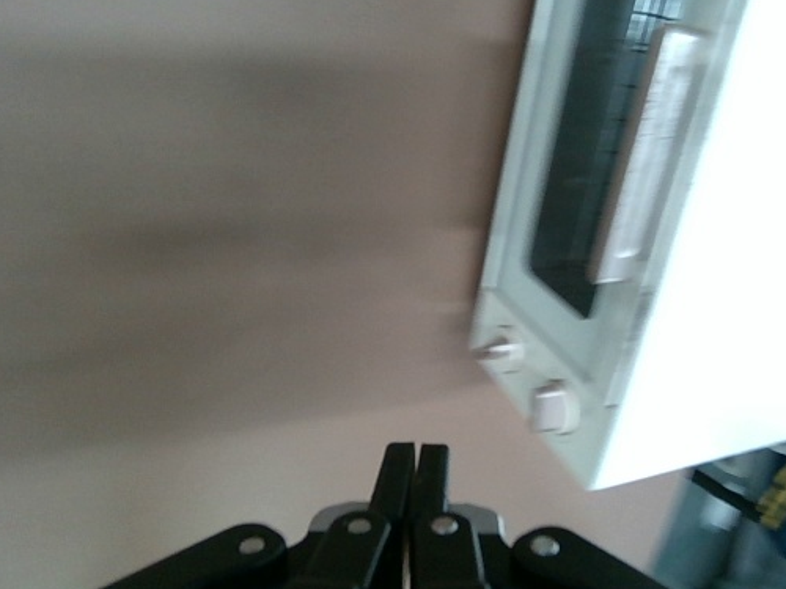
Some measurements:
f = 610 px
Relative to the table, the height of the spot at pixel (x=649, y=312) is 203 millimeters.
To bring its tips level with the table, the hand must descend 308 millimeters.
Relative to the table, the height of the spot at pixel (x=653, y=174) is 188 millimeters.
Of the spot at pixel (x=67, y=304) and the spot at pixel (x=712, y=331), the spot at pixel (x=712, y=331) is higher.
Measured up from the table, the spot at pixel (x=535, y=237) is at 47 millimeters.
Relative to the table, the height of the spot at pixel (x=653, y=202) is 189 millimeters.
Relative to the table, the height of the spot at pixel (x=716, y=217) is 208 millimeters.
